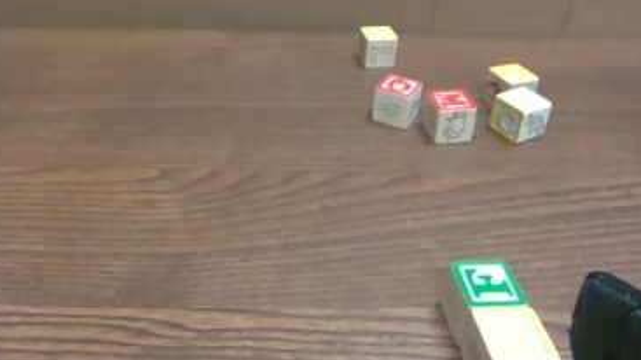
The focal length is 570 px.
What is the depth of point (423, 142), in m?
0.44
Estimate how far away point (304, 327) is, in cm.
29.0
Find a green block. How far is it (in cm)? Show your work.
Position in the image: (489, 287)
Edge pixels: (457, 284), (515, 281)
Span in pixels = √((515 − 457)² + (284 − 281)²) = 58 px
Physical span ≈ 2.9 cm
Depth = focal length × physical span ÷ span in pixels = 570 × 2.9 ÷ 58 = 28.5 cm
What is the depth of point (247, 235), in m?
0.35
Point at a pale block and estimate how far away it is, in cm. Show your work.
Position in the image: (448, 107)
Edge pixels: (423, 116), (475, 116)
Span in pixels = 475 − 423 = 52 px
Physical span ≈ 3.8 cm
Depth = focal length × physical span ÷ span in pixels = 570 × 3.8 ÷ 52 = 41.7 cm
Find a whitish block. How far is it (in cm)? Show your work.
Position in the image: (397, 100)
Edge pixels: (389, 125), (404, 76)
Span in pixels = √((404 − 389)² + (125 − 76)²) = 51 px
Physical span ≈ 4.1 cm
Depth = focal length × physical span ÷ span in pixels = 570 × 4.1 ÷ 51 = 45.8 cm
